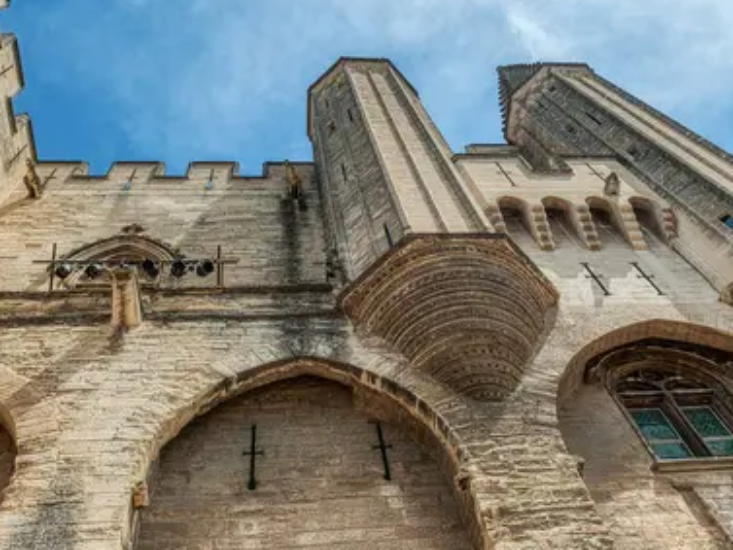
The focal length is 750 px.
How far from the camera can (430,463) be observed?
650 cm

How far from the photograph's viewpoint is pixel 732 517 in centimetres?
612

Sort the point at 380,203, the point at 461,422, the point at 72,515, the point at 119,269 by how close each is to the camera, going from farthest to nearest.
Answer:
the point at 380,203 > the point at 119,269 > the point at 461,422 > the point at 72,515

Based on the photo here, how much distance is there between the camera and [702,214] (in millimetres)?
10261

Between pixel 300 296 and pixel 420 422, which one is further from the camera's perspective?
pixel 300 296

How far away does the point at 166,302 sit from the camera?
8046mm

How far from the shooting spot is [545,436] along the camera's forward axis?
6.17m

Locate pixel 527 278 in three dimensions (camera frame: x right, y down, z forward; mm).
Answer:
(1716, 41, 7929)

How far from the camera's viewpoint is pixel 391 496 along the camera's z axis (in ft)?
20.2

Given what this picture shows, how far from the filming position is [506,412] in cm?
637

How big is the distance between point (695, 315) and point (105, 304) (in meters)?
6.39

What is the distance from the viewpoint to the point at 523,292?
7.68m

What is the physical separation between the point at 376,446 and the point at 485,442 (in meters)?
1.08

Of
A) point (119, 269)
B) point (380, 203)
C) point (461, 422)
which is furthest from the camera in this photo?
point (380, 203)

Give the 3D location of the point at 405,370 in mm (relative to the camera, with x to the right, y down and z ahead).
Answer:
(361, 879, 6911)

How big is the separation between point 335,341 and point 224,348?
106cm

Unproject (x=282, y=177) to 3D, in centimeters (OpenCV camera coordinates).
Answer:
(-153, -179, 1391)

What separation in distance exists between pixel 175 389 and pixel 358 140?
640 centimetres

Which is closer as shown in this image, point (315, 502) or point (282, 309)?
point (315, 502)

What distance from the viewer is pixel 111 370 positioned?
6790 mm

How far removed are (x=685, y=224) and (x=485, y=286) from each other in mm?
4662

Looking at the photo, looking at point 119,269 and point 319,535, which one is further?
point 119,269

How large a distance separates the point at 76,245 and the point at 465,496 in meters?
7.52
